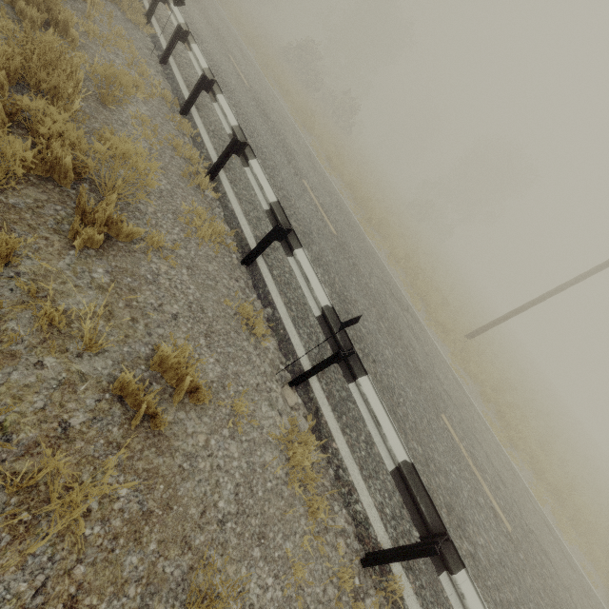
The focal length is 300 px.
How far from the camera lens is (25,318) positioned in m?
2.32

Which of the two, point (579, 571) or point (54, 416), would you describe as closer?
point (54, 416)

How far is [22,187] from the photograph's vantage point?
2912mm

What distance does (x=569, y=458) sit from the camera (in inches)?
617

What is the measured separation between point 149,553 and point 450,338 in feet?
40.7

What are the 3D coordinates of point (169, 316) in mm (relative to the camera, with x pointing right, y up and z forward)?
(-1450, -128, 3279)

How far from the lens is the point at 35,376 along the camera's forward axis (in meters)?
2.17

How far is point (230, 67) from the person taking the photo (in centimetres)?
1107

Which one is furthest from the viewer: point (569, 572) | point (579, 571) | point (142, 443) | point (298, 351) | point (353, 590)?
point (579, 571)

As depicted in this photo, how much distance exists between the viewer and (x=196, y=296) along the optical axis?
3.73m

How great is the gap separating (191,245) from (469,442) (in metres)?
6.96

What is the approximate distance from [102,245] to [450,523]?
5832 mm

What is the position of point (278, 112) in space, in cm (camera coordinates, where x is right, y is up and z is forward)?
(-110, 802, 1274)

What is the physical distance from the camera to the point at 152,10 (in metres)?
7.77

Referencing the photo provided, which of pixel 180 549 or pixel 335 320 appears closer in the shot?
pixel 180 549

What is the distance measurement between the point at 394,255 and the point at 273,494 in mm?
12389

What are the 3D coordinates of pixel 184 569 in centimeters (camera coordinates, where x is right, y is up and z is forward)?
(-85, -186, 214)

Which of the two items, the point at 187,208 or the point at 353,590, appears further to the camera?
the point at 187,208

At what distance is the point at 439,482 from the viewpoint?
4.83 meters

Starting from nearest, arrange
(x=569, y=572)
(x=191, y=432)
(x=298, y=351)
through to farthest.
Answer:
1. (x=191, y=432)
2. (x=298, y=351)
3. (x=569, y=572)

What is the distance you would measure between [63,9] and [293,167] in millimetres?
5708

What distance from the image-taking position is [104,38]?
19.3ft

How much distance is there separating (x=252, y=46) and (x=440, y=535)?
1042 inches
